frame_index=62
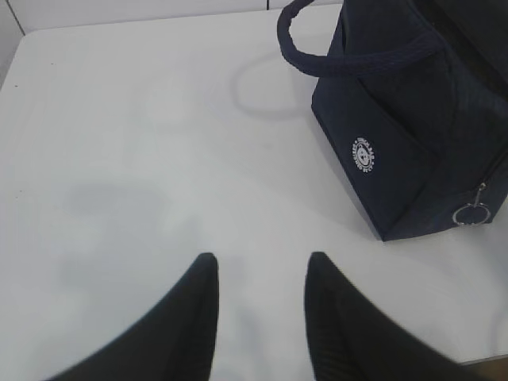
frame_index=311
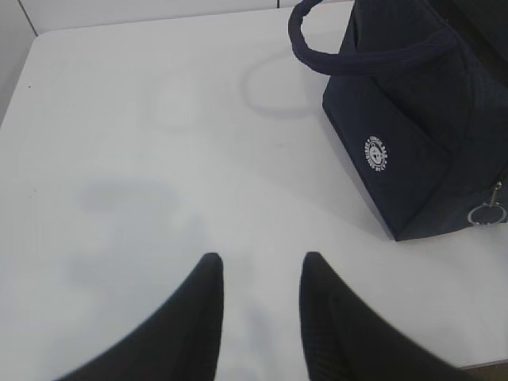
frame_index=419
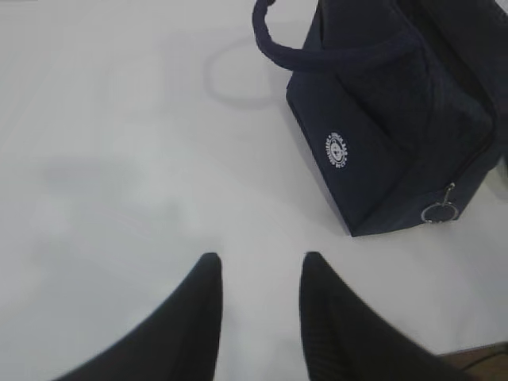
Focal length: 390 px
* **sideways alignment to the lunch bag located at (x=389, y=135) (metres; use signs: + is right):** 0.107
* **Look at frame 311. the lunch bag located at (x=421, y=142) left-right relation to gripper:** right
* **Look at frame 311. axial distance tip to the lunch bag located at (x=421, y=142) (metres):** 0.220
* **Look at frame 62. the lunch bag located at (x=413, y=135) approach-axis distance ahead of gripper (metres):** 0.217
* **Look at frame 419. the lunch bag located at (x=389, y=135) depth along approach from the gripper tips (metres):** 0.212
